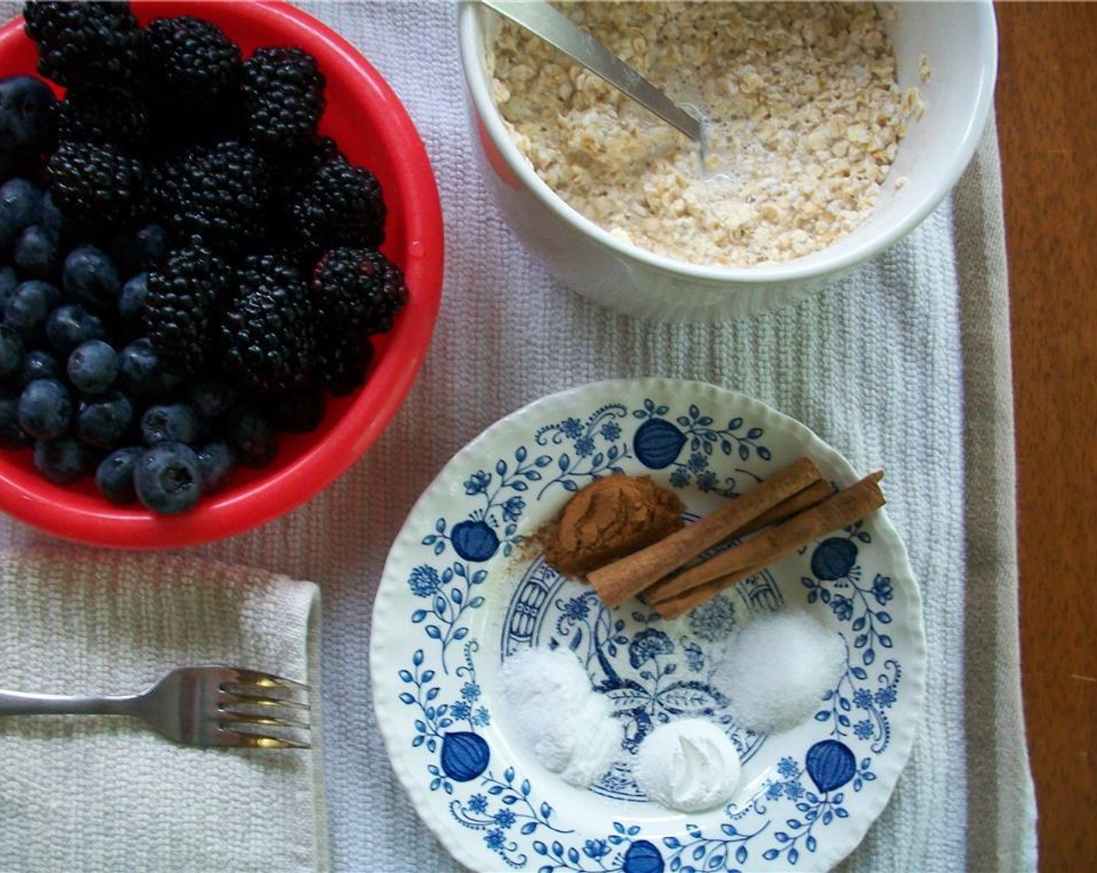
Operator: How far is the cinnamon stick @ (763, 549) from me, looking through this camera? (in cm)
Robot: The cinnamon stick @ (763, 549) sits about 46.3 cm away.
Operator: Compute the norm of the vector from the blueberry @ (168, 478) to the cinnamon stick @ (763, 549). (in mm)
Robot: My estimate is 165 mm.
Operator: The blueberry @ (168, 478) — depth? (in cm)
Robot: The blueberry @ (168, 478) sits about 41.6 cm away.
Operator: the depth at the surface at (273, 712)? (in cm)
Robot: About 45.0 cm.
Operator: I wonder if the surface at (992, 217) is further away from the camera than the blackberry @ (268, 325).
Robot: yes
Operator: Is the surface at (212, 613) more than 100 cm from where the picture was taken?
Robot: no
